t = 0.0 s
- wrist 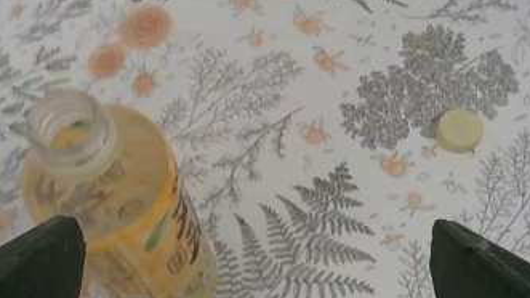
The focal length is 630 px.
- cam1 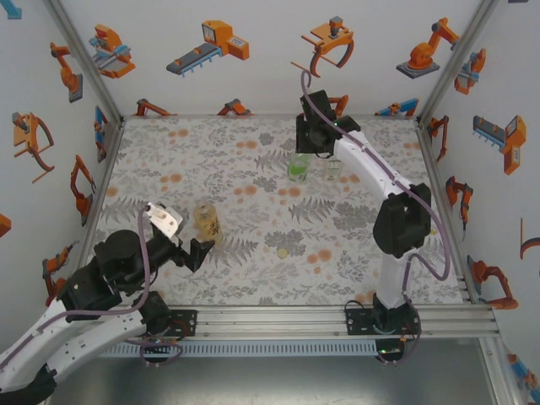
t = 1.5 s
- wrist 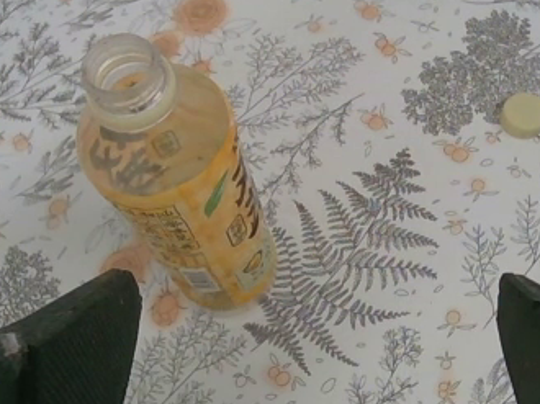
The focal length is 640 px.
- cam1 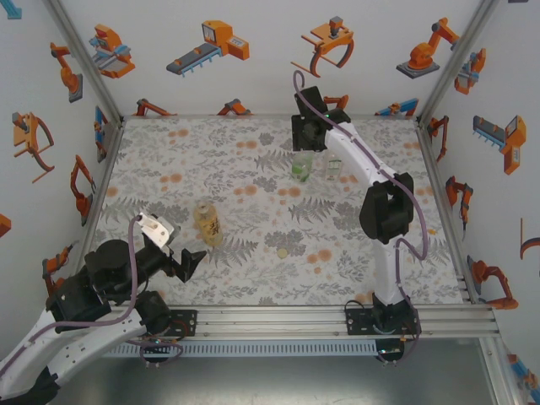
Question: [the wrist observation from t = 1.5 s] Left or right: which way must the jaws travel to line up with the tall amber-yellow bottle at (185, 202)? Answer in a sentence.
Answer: The tall amber-yellow bottle at (185, 202) is positioned to the gripper's left.

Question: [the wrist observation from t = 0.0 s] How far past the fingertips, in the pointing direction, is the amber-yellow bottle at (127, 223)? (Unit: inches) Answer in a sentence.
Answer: Only counting the approach direction, the amber-yellow bottle at (127, 223) is forward of the fingertip plane by 2.0 in.

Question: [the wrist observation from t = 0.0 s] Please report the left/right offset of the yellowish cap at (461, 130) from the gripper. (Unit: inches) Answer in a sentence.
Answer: The lateral move that lines the hand up with the yellowish cap at (461, 130) is 5.5 in to the right.

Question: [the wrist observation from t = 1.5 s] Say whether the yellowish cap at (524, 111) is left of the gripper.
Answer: no

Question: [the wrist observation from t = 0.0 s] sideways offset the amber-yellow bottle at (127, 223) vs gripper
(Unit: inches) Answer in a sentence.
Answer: For the fingers to line up with the amber-yellow bottle at (127, 223), the hand should shift 1.9 in to the left.

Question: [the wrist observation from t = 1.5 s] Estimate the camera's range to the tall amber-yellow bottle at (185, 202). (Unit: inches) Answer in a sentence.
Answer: The estimated depth of the tall amber-yellow bottle at (185, 202) from the camera is 9.6 in.

